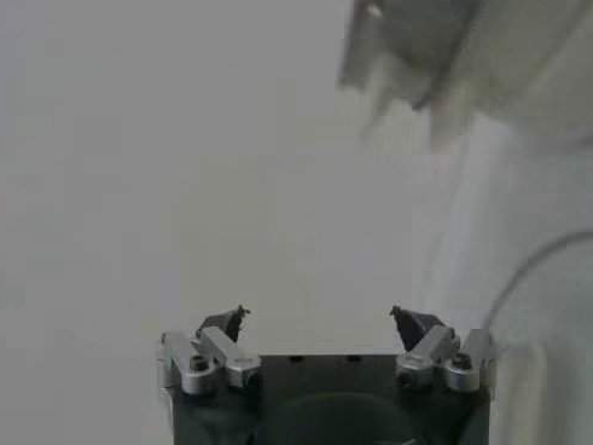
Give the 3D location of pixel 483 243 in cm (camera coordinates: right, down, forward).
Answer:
(25.2, 2.8, 53.3)

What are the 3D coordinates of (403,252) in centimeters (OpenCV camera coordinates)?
(18.0, 4.9, 66.5)

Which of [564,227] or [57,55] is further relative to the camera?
[57,55]

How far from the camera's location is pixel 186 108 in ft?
2.150

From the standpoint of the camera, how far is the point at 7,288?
0.655 metres

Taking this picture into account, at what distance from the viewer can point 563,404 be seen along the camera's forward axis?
311mm

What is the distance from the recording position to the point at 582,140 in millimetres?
379

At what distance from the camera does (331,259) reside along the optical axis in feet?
2.174

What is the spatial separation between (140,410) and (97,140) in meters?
0.458

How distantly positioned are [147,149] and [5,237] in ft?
0.909

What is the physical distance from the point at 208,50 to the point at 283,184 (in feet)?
0.829

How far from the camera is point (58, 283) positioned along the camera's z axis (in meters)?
0.658

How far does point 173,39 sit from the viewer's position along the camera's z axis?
0.653 m

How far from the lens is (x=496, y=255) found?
0.488 m

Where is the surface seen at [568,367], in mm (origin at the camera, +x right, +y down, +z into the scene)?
(221, 117, 318)

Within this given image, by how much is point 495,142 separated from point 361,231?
9.49 inches

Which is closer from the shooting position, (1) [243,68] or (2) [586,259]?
(2) [586,259]

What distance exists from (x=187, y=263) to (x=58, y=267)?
0.215m

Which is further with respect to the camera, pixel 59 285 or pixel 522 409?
pixel 59 285

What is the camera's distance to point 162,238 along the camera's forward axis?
660 millimetres

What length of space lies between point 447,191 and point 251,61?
391 mm
